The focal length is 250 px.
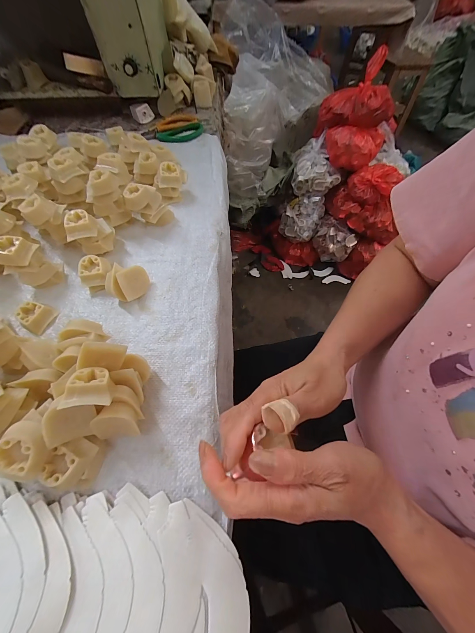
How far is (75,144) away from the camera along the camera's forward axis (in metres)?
0.465

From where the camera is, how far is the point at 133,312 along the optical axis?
332 millimetres

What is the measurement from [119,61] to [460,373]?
2.460 ft

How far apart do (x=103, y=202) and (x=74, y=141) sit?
213 millimetres

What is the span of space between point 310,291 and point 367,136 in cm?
66.1

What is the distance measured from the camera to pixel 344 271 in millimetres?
1227

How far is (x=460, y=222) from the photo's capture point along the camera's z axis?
0.688 feet

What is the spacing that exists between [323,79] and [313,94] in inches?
3.52

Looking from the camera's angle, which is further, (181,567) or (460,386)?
(181,567)

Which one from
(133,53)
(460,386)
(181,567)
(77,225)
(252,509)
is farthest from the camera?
(133,53)

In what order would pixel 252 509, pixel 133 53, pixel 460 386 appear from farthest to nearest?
pixel 133 53, pixel 460 386, pixel 252 509

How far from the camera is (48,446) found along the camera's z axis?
0.215m

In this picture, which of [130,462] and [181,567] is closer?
[181,567]

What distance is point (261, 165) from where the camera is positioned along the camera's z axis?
1.051m

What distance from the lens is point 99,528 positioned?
0.699 feet

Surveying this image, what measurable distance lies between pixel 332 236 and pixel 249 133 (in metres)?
0.547

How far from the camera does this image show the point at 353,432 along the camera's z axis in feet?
1.056

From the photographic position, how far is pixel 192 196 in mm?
445

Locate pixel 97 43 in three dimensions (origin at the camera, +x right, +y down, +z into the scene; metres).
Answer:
(-0.271, -0.529, 0.478)

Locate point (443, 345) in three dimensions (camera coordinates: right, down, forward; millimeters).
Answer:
(164, 23, 196)

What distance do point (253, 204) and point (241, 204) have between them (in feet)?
0.181

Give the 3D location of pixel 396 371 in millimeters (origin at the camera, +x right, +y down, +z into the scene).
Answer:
(154, 53, 239)

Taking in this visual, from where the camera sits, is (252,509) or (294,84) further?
(294,84)
